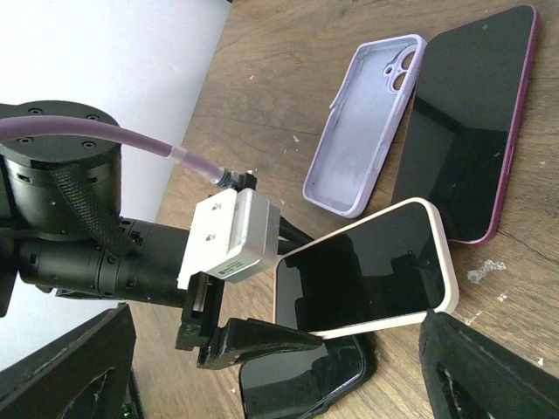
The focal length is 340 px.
How far forward must the end effector still travel before its fingertips draw level with the magenta-edged phone? I need it in inches. A rough figure will do. Say it as you would aloud.

Six inches.

Gripper needs to go left or right to reach the magenta-edged phone?

Right.

